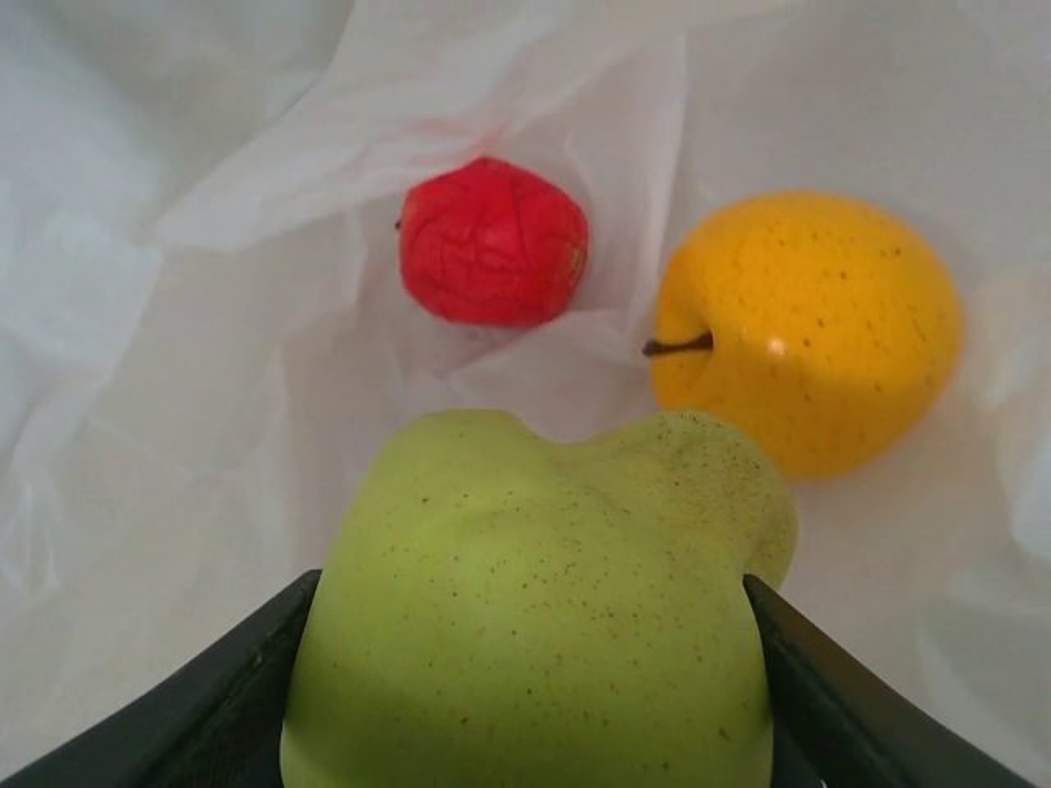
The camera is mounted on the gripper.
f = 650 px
Input: Suppose the orange fruit @ (813, 320) gets flicked horizontally so it crosses the whole picture before leaving. Does it go right or left?
Output: left
Input: Would nudging the camera leftward bring the orange fruit @ (813, 320) closer to the middle of the view?
Output: no
Input: Scanning the photo bottom row first and moving up, which gets encountered later, the green fruit @ (526, 609) or the orange fruit @ (813, 320)?
Output: the orange fruit
